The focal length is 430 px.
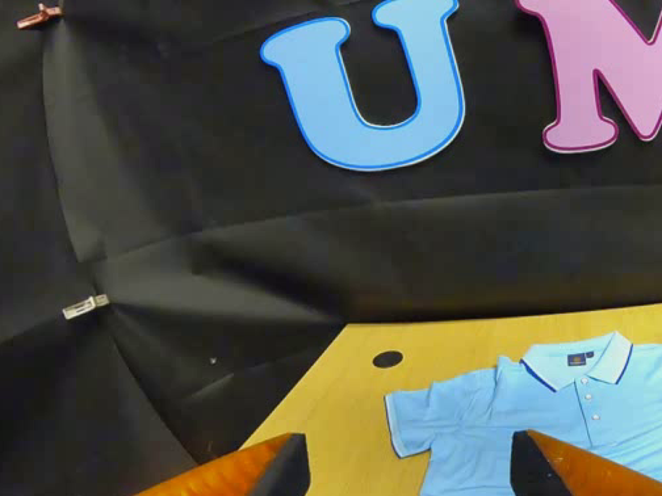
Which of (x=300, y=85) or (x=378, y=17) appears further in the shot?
(x=300, y=85)

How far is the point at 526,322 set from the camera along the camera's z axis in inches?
26.90

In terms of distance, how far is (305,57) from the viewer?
1.964 feet

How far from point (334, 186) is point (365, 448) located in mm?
455

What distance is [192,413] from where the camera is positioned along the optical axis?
80.9 cm

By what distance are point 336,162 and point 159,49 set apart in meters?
0.433

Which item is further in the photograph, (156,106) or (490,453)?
(156,106)

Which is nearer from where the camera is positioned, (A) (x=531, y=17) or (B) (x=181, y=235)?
(A) (x=531, y=17)

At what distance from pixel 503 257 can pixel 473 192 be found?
139 mm

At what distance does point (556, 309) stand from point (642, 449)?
37.5cm

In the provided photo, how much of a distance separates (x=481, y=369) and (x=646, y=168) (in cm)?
44.0

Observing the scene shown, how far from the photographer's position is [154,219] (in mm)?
784

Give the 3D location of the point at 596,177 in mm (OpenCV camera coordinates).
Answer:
(387, -121, 521)

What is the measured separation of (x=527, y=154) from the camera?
1.803ft

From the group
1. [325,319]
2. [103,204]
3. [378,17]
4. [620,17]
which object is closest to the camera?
[620,17]

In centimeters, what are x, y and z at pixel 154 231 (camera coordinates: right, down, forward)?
(-35.3, -3.6, 78.4)

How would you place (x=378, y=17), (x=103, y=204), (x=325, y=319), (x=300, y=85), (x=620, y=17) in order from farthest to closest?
(x=325, y=319)
(x=103, y=204)
(x=300, y=85)
(x=378, y=17)
(x=620, y=17)

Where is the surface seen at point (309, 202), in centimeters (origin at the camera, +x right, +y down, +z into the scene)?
(-3.8, -8.7, 71.3)

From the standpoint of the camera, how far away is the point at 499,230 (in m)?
0.622

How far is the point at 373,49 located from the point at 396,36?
0.040 m

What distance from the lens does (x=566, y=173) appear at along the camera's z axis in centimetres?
53.8

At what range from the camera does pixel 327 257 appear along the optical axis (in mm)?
763

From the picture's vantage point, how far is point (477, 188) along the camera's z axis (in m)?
0.604
